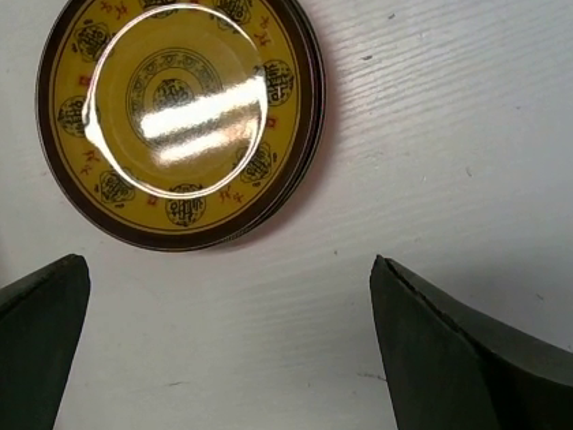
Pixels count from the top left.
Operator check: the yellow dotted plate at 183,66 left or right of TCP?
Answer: The answer is left.
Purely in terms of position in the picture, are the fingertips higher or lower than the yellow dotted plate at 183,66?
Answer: The fingertips are lower in the picture.
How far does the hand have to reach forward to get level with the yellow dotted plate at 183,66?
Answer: 152 millimeters ahead.
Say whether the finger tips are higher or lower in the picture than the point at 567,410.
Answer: The finger tips are higher in the picture.
